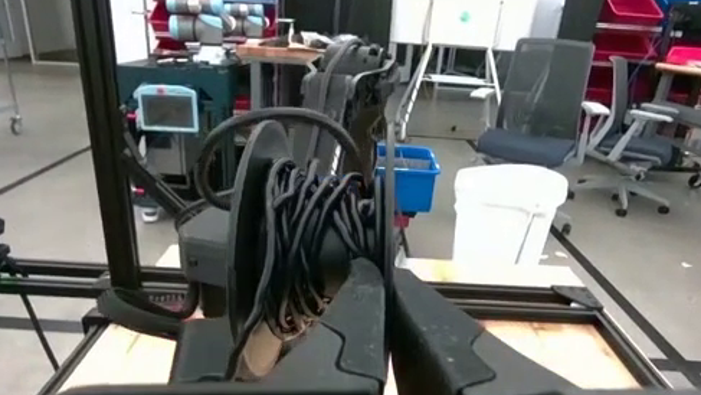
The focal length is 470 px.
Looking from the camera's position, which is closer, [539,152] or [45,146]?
[539,152]

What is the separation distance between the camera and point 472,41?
14.732 ft

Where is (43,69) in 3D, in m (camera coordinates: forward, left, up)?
(5.626, 3.767, 1.564)

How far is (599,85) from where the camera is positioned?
145.63 inches

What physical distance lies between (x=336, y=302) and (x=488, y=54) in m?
4.768

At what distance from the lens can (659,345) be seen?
188.1cm

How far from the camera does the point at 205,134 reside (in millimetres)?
2520

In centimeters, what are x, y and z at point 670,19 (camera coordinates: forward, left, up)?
(383.2, -260.5, 144.8)

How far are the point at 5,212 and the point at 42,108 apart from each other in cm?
270.2

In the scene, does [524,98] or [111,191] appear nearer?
[111,191]

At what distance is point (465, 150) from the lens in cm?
426.5

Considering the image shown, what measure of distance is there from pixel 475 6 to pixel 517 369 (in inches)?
188.52

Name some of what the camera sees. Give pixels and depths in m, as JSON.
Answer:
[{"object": "coil", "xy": [291, 225], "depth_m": 0.123}]

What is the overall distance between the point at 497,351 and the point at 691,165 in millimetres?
4777

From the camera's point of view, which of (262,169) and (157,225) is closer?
(262,169)

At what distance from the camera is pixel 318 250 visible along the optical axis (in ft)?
0.402

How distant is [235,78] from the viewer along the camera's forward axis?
94.97 inches

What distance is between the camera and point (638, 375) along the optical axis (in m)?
0.610
